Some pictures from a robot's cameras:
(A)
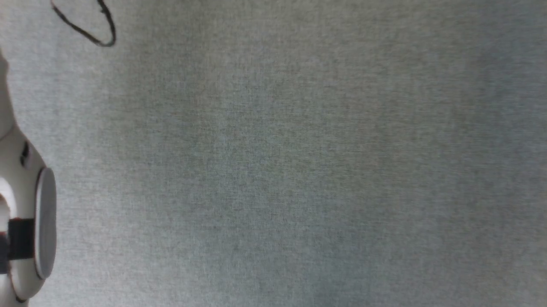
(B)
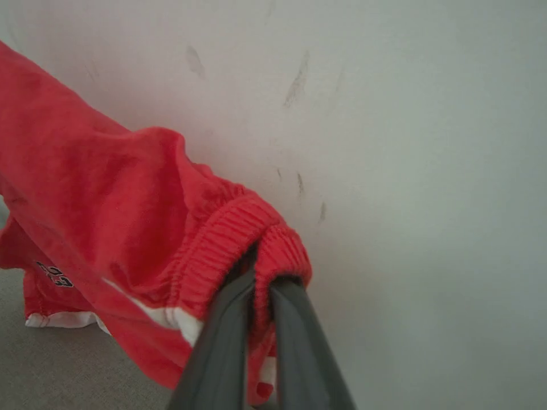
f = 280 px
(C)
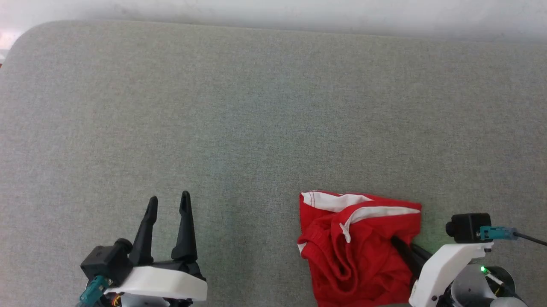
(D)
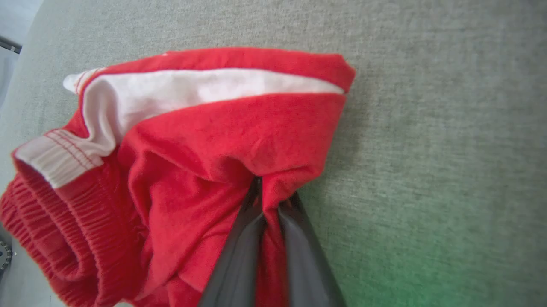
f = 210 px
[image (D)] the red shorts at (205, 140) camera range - 0.079 meters
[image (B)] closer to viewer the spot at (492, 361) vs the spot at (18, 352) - the spot at (492, 361)
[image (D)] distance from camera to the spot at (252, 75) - 0.076 meters
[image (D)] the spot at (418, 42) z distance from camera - 0.083 meters
